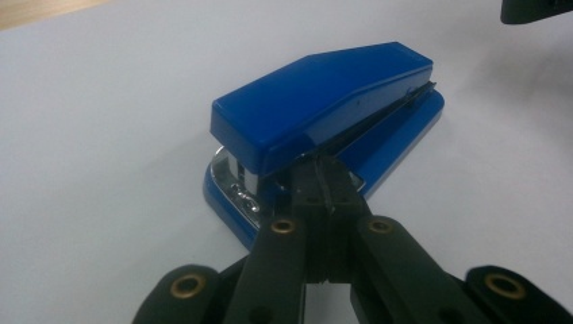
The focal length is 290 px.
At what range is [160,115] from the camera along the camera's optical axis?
15.4 centimetres

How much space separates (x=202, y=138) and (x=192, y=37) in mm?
90

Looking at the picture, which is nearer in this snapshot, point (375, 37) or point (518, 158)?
point (518, 158)

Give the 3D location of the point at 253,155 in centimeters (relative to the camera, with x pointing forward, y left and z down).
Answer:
(7.9, 0.9, -0.1)

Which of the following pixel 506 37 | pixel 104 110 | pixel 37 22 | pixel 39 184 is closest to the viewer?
pixel 39 184

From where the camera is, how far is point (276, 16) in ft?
0.715

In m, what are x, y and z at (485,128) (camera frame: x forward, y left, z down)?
(0.165, -0.114, -0.018)

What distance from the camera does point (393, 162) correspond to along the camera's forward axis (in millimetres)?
137

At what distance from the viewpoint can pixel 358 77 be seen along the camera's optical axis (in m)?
0.089

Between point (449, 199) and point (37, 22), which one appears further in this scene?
point (37, 22)

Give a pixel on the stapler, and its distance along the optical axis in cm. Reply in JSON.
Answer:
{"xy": [325, 101], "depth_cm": 8.9}

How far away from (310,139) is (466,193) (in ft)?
0.336

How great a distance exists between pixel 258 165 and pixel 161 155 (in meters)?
0.078

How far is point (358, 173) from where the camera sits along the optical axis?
0.114 meters

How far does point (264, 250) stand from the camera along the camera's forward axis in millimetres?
62

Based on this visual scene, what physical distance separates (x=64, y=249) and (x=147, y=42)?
0.447 feet

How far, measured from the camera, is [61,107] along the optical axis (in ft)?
0.498

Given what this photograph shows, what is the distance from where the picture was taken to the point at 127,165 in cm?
13.5
